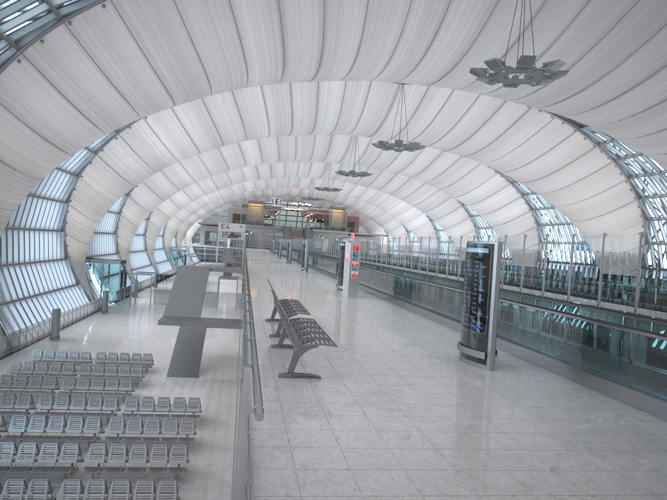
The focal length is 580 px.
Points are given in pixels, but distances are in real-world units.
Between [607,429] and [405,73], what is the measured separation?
30286mm

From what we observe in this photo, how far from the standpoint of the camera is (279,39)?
28.1m

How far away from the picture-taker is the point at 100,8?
23855mm

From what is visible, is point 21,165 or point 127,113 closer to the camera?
point 21,165

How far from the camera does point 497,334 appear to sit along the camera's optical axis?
1070 centimetres

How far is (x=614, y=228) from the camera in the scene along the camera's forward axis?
2071 inches

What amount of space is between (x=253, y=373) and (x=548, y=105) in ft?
121

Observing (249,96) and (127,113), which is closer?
(127,113)

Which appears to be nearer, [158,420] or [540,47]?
[158,420]

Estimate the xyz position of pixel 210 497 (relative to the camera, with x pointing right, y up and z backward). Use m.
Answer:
(-3.15, -6.35, -14.80)

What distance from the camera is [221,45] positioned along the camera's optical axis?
2760 centimetres

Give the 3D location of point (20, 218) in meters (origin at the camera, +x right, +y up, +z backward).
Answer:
(-19.63, 1.98, -36.23)

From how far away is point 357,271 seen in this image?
19096mm

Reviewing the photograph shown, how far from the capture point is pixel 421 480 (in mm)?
4205

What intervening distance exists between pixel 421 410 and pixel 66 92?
2597 centimetres

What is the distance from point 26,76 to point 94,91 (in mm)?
3038

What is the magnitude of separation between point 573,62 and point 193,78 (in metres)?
19.8

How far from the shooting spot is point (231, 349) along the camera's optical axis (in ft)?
114

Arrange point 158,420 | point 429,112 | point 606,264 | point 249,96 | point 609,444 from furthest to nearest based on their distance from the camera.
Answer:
point 429,112
point 249,96
point 158,420
point 606,264
point 609,444

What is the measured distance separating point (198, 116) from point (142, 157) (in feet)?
19.0

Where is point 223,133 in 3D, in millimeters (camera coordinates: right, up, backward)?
(-8948, 9532, -47094)

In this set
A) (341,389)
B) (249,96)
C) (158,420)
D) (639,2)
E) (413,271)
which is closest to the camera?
(341,389)

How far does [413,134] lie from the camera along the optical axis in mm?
50862
